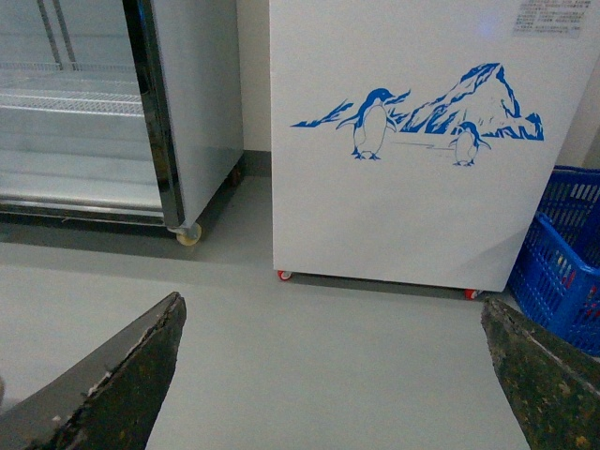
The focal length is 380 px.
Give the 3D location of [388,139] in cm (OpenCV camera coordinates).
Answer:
(16.1, -16.6, 67.8)

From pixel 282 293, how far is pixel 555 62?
0.66 meters

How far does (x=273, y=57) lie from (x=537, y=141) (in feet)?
1.57

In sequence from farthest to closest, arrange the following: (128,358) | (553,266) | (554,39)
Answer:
(553,266)
(554,39)
(128,358)

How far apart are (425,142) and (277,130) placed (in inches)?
10.64

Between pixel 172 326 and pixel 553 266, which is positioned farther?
pixel 553 266

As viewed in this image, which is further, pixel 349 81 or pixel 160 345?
pixel 349 81

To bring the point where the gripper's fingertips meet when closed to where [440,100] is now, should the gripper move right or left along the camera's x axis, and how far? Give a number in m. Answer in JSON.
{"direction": "right", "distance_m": 0.230}

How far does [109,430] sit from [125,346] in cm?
1.5

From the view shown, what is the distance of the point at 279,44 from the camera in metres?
0.62

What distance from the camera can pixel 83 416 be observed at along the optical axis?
6.1cm

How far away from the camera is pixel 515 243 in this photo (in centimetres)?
76.2

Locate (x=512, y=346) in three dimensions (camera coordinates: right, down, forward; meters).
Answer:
(0.050, 0.027, 0.086)

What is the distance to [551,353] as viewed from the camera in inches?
2.98

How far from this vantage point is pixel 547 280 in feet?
2.44

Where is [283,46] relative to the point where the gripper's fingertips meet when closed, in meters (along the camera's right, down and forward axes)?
(-0.036, -0.330, 0.523)

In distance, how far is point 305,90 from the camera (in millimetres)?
655

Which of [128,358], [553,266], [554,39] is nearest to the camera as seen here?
[128,358]

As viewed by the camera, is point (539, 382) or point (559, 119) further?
point (559, 119)

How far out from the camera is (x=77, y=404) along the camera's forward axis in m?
0.06

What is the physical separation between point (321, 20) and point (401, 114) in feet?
0.67

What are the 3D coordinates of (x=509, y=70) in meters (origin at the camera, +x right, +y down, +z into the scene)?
(0.337, -0.257, 0.595)

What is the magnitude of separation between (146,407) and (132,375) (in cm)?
1.2

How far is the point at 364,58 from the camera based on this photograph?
2.020 feet

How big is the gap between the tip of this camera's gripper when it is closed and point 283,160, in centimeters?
64.9

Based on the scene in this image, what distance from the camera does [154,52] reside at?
67.3 cm

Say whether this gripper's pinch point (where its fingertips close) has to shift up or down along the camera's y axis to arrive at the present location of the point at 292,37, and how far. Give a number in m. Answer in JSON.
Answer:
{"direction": "up", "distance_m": 0.342}
